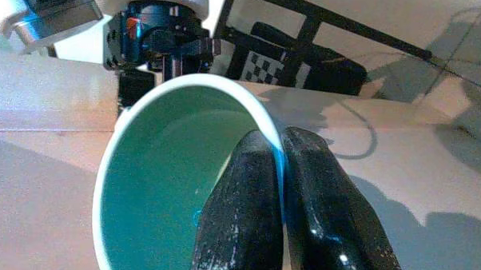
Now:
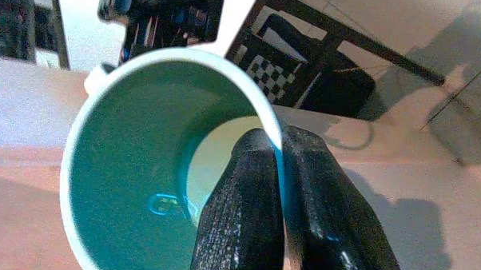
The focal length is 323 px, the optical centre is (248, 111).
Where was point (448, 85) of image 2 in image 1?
[436, 56]
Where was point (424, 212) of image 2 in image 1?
[428, 164]
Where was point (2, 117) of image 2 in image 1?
[11, 90]
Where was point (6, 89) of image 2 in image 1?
[13, 72]
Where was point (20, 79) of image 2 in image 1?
[24, 65]
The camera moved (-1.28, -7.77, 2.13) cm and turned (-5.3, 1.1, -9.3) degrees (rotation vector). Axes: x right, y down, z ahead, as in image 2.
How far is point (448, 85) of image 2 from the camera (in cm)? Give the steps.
Match in image 1: (436, 56)
Lens distortion: small
Without the rotation = (436, 56) rotated by (5.3, -1.1, 9.3) degrees = (440, 57)
Parallax in y = 57 - 85 = -28 px
Pixels from centre = 57 - 111 = -54 px
Depth = (focal length · move down - pixels from centre · move ahead) / parallax = (323 · (-7.77) - (-54) · 2.13) / (-28) = (-2509.71 - (-115.02)) / (-28) = -2394.69 / (-28) = 85.5 cm
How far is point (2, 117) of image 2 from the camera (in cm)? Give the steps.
Match in image 1: (11, 90)
Lens distortion: small
Without the rotation = (11, 90) rotated by (5.3, -1.1, 9.3) degrees = (7, 19)
Parallax in y = 19 - 117 = -98 px
Pixels from centre = 19 - 111 = -92 px
Depth = (focal length · move down - pixels from centre · move ahead) / parallax = (323 · (-7.77) - (-92) · 2.13) / (-98) = (-2509.71 - (-195.96)) / (-98) = -2313.75 / (-98) = 23.6 cm
